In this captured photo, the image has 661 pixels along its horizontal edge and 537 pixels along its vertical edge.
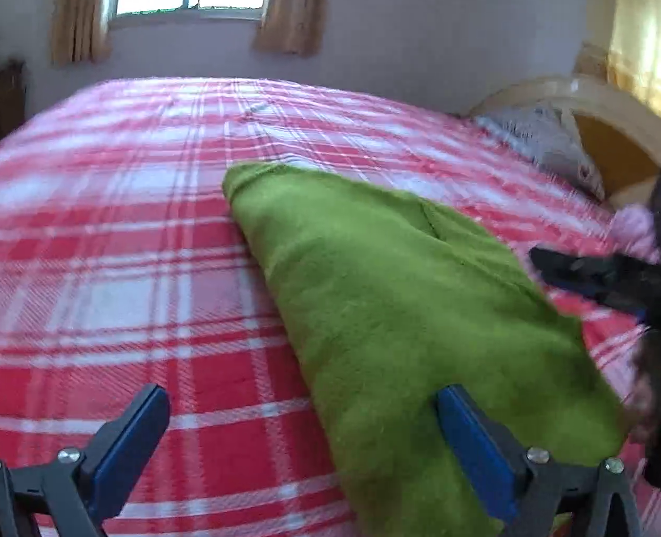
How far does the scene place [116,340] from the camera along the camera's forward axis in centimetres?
13.8

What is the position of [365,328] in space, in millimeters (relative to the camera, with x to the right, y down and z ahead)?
(14, 25, 131)

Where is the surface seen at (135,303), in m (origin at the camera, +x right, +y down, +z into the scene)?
(-0.109, 0.018, 0.156)

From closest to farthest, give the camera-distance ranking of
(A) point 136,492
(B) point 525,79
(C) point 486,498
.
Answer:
(C) point 486,498, (A) point 136,492, (B) point 525,79

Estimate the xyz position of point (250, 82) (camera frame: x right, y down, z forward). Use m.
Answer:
(-0.247, -0.624, 0.914)

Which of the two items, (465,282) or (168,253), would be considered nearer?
(465,282)

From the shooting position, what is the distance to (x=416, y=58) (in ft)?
5.670

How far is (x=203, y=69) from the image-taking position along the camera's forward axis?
149.3 centimetres

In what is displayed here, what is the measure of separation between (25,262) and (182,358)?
0.155 metres

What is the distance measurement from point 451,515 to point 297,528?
2.31 inches

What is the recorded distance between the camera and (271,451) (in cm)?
11.8

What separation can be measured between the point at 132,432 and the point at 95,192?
0.262 m

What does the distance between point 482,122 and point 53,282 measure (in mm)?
1577

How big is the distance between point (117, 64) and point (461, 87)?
206.0 centimetres

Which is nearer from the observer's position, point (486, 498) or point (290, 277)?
point (486, 498)

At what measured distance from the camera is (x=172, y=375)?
0.134 m

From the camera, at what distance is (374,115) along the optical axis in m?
0.764

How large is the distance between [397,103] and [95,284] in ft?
4.199

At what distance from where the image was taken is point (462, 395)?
99 millimetres

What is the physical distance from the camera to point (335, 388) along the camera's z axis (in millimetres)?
119

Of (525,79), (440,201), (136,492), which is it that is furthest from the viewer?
(525,79)

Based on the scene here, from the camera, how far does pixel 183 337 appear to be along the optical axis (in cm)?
15.2

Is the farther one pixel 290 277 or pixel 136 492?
pixel 290 277
